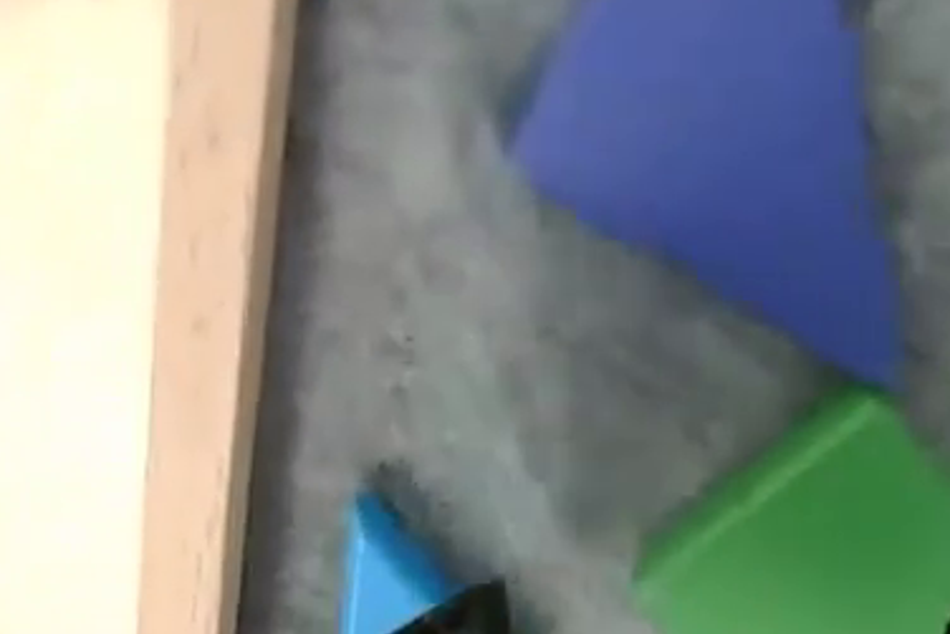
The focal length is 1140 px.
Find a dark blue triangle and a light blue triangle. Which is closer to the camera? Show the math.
Dark blue triangle: at (696, 127), depth ~ 10.9 cm
Light blue triangle: at (400, 582), depth ~ 13.0 cm
Compare the depths: 10.9 < 13.0
Closer: dark blue triangle
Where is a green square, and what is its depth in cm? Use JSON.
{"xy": [814, 574], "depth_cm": 13.0}
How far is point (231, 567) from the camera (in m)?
0.130
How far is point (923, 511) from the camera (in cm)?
12.7
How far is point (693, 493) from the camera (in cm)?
13.4
